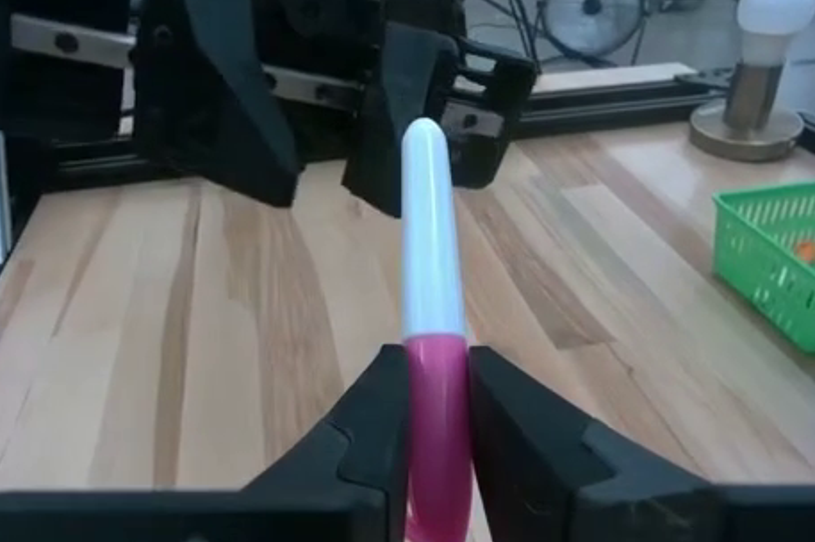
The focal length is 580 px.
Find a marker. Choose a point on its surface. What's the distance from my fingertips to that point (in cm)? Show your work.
Where the fingertips would meet: pixel (439, 365), depth: about 10.9 cm
Marker: pixel (423, 248), depth: about 11.6 cm
Ahead = object depth - fingertip depth = 11.6 - 10.9 = 0.7 cm
Right of the fingertips: about -0.2 cm
Down from the fingertips: about -2.2 cm
Total distance = sqrt(ahead^2 + right^2 + down^2) = sqrt(0.7^2 + (-0.2)^2 + (-2.2)^2) = 2.3 cm
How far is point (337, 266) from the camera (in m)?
0.428
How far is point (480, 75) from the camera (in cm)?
22.3
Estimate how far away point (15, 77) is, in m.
0.173
